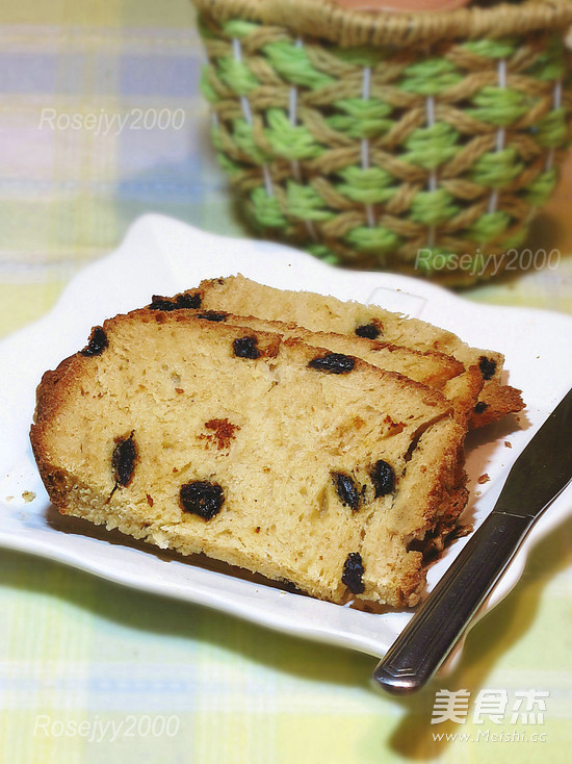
**Please report the distance between the lens and the knife handle near [451, 604].
a: 3 inches
b: 6 inches
c: 12 inches
d: 24 inches**
c: 12 inches

**depth from camera for the bread slice near [253, 454]
a: 14 inches
b: 28 inches**
a: 14 inches

**Does point [412, 634] appear deeper in the image than point [507, 81]?
a: No
b: Yes**
a: No

**Quick one: depth of the dark raisin near [124, 460]?
a: 8 inches
b: 14 inches**
b: 14 inches

**Checking: how far is point [16, 443] from my camera right now?
a: 15 inches
b: 7 inches**
a: 15 inches

